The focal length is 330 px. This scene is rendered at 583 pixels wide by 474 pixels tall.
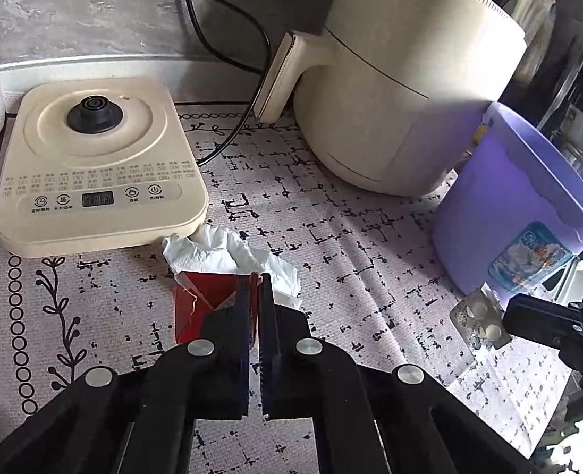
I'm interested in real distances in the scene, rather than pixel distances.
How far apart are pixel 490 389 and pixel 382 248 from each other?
0.627 ft

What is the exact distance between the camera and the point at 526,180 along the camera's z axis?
219 mm

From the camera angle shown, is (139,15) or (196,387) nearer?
(196,387)

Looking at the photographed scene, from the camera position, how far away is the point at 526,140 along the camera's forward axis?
0.324m

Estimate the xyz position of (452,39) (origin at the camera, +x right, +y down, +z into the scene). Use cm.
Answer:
(14.9, -16.7, 22.4)

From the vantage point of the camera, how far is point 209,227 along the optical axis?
238 mm

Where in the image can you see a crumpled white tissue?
(245, 257)

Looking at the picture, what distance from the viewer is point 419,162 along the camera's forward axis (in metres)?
0.333

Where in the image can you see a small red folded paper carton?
[205, 303]

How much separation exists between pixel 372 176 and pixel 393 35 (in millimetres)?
149

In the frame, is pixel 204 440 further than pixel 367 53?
No

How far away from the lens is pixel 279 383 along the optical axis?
0.241 ft

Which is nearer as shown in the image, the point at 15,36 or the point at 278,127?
the point at 15,36

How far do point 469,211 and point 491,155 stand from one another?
6.1 cm

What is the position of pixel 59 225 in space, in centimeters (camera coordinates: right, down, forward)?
(-15.5, -0.4, 18.0)

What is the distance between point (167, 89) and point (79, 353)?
28.9 cm

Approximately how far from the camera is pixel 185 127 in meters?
0.332

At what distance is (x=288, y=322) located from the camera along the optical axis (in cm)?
9.6

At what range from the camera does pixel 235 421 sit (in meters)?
0.178
